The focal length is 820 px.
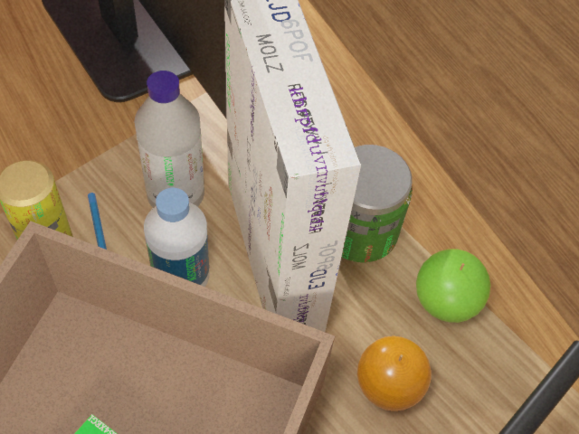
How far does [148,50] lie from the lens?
103.3cm

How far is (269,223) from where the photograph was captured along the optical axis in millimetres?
709

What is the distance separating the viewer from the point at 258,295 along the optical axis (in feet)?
2.849

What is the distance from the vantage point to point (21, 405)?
0.789m

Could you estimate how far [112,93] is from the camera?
99.2cm

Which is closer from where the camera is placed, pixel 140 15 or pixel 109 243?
pixel 109 243

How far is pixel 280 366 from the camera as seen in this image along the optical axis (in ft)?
2.603

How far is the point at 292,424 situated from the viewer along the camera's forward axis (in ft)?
2.207

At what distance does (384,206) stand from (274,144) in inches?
8.88

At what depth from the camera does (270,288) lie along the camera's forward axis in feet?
2.537

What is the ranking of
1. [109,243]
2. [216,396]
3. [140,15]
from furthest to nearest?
[140,15] → [109,243] → [216,396]

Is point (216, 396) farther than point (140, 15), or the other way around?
point (140, 15)

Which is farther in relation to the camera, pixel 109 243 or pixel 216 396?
pixel 109 243

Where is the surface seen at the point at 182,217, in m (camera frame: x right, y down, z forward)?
(-0.099, 0.000, 0.760)

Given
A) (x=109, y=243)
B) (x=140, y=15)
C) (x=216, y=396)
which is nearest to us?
(x=216, y=396)

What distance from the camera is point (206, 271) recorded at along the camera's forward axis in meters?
0.851

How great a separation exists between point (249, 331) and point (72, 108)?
400 mm

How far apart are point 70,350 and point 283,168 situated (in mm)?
354

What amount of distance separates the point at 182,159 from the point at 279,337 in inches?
8.46

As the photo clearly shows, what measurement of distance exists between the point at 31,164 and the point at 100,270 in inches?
4.78

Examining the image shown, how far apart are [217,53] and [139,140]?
0.117 meters

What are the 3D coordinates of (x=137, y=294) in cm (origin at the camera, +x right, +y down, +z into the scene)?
(-14.5, 7.3, 78.3)

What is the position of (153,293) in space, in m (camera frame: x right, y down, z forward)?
(-0.127, 0.071, 0.766)
